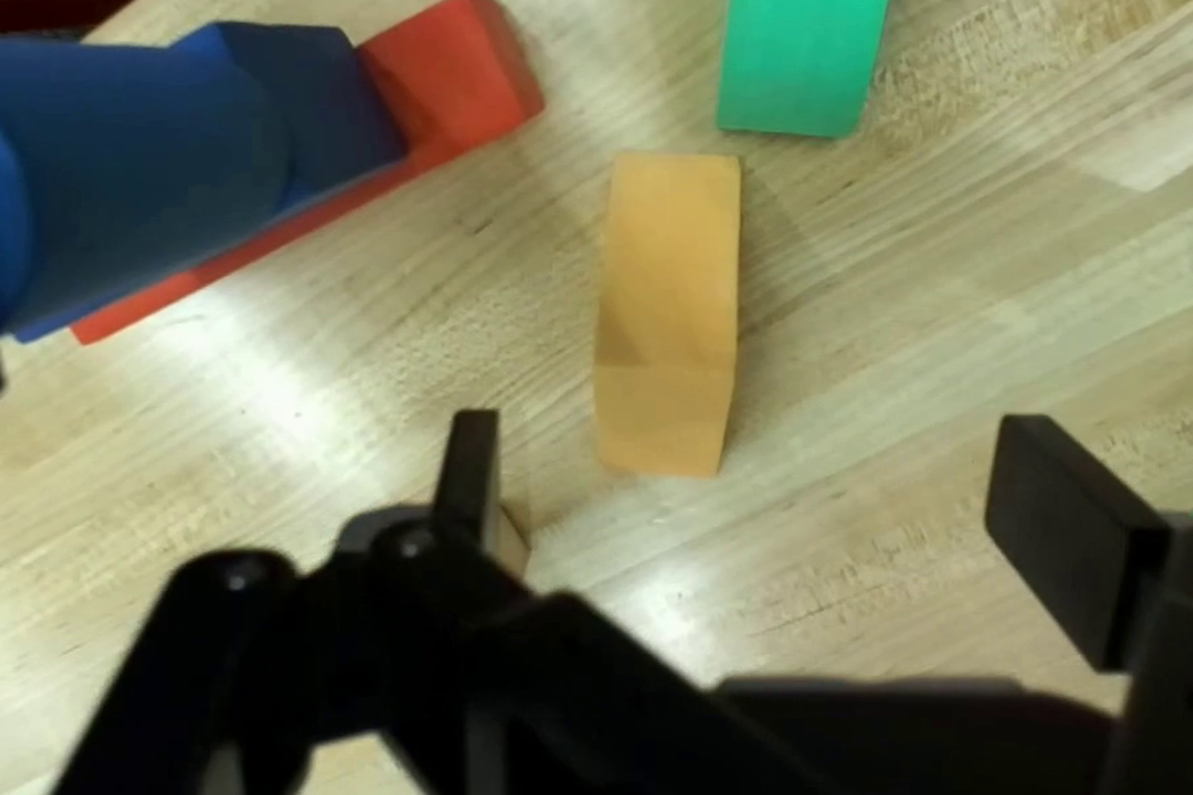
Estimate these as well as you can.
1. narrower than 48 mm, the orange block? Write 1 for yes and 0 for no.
1
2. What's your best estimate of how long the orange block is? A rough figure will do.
95 mm
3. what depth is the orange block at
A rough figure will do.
260 mm
